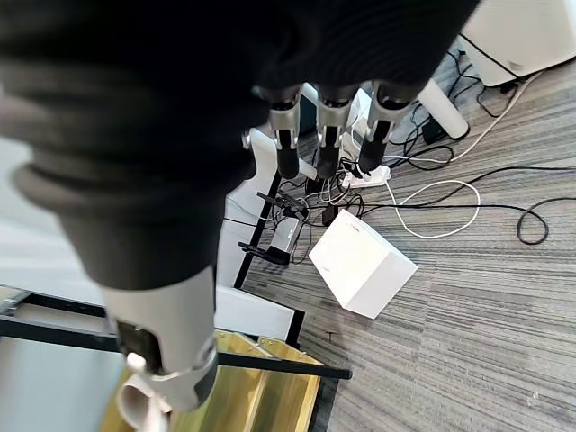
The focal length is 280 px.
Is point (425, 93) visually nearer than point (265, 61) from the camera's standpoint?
No

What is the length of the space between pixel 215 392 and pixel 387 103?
32.38 inches

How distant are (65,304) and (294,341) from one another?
736 mm

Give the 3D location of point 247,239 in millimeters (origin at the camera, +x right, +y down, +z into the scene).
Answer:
(-150, 59, 1614)

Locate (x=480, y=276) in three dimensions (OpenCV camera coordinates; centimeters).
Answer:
(47.6, 10.9, 65.1)

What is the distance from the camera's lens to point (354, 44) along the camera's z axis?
0.061 metres

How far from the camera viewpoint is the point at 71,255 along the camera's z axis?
73.2cm

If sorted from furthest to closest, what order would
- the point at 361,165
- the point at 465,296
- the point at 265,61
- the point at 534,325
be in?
the point at 465,296 → the point at 534,325 → the point at 361,165 → the point at 265,61

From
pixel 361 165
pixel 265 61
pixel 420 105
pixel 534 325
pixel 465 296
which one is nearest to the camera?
pixel 265 61

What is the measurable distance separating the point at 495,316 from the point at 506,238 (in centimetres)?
17.5

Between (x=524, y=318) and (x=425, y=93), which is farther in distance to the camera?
(x=425, y=93)

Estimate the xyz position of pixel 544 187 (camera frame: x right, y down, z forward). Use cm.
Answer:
(59.1, -9.1, 61.0)

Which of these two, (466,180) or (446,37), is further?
(466,180)

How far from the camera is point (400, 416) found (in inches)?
26.58

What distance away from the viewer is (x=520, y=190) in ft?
2.123

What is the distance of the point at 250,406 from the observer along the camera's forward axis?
2.281ft

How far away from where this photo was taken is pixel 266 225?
1621mm

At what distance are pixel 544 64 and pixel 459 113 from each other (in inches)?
7.71

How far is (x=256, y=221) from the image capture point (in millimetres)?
1652

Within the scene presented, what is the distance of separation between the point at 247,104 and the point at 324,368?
32.42 inches

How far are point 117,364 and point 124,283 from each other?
0.839 metres

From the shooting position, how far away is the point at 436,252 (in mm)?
755

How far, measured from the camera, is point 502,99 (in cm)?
75.9
